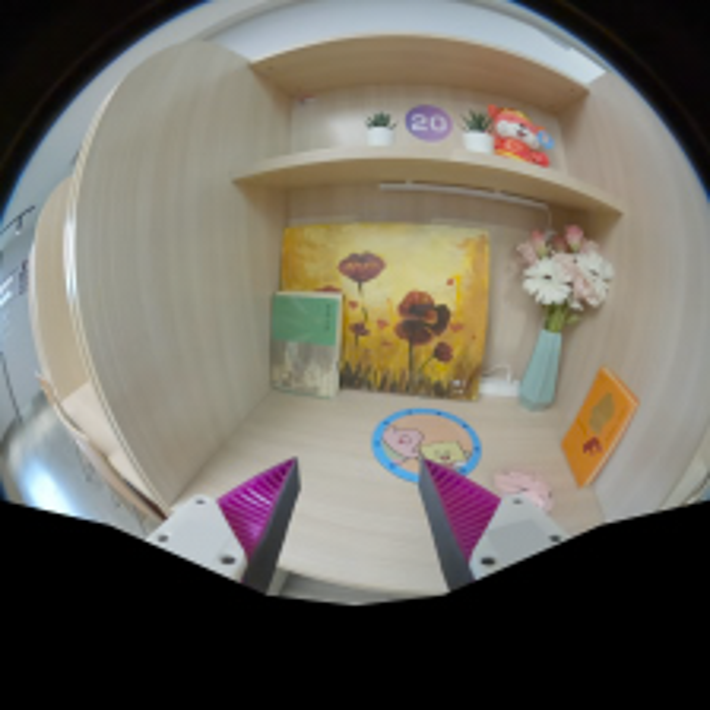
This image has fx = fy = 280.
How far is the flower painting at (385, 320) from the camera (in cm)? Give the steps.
Real span ≈ 39.3 cm
Opposite edges: (385, 223), (385, 391)
Span in pixels = 391 - 223 = 168 px
Depth = focal length * real span / span in pixels = 280 * 39.3 / 168 = 65.5 cm
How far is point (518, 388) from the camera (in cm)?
62.3
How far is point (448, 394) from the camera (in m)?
0.622
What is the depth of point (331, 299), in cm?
60.5
